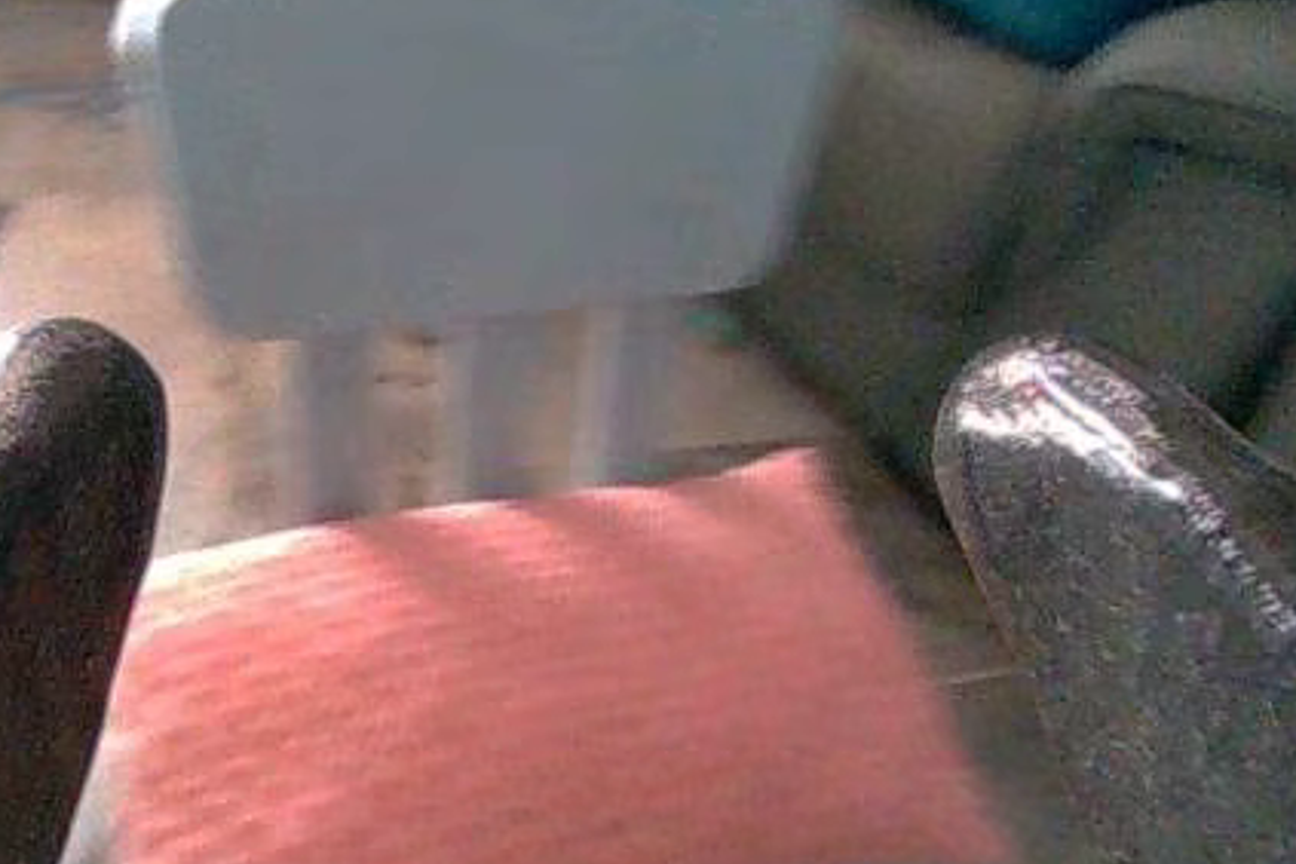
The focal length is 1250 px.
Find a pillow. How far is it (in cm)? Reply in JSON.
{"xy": [534, 724], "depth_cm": 57.7}
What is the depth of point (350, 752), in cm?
56.3
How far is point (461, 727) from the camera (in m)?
0.57
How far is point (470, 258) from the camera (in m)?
0.66
